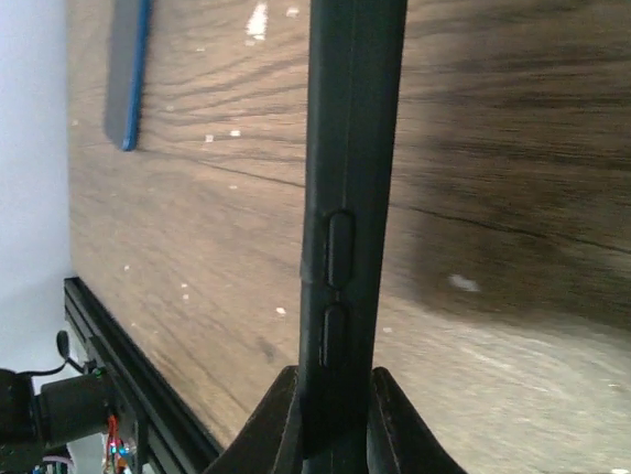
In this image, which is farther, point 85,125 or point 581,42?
point 85,125

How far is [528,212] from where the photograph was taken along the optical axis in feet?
0.389

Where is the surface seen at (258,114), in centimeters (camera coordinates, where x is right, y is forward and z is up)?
(-2.9, 22.3, 6.4)

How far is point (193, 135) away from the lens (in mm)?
286

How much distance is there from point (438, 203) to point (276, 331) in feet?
0.386

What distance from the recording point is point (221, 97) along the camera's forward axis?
0.830ft

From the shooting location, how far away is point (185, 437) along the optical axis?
0.337 m

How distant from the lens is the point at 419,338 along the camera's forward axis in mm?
151

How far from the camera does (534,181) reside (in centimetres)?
11.7

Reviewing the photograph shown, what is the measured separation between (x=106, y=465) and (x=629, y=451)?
507 mm

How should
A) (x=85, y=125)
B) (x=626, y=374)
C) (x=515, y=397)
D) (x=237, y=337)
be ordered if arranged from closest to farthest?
1. (x=626, y=374)
2. (x=515, y=397)
3. (x=237, y=337)
4. (x=85, y=125)

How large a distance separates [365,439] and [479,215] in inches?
3.26

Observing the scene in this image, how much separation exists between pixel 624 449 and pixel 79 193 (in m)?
0.609

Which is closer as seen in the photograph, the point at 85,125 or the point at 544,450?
the point at 544,450

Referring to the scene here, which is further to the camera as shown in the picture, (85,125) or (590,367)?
(85,125)

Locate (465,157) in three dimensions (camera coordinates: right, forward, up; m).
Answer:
(0.047, 0.133, 0.025)

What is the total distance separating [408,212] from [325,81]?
103 mm

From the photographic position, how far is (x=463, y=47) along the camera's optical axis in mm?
131

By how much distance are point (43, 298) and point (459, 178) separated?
0.745 metres

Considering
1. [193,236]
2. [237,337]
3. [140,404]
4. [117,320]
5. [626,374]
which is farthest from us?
[117,320]

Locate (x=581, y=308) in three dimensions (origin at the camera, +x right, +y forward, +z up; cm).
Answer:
(6.9, 10.9, -1.9)

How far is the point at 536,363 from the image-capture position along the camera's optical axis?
0.119m

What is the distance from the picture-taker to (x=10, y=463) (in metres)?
0.393
